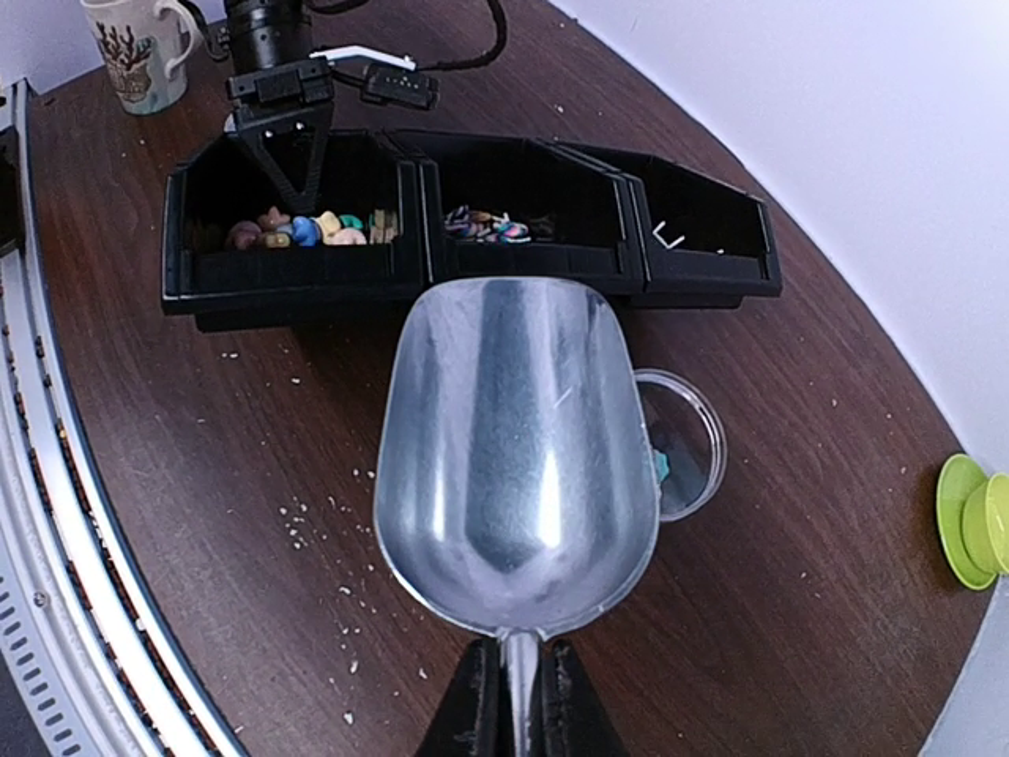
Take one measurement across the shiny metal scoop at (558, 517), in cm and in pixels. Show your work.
Actual span ≈ 5.9 cm
Opposite edges: (376, 517), (658, 517)
Apparent span = 658 − 376 = 282 px
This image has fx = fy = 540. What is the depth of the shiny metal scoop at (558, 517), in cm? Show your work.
Depth = focal length × actual span / apparent span = 540 × 5.9 / 282 = 11.3 cm
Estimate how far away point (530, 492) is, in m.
0.115
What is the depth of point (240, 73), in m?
0.277
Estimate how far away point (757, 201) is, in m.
0.328
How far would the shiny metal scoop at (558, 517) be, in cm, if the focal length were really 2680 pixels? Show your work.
Depth = focal length × actual span / apparent span = 2680 × 5.9 / 282 = 56.1 cm
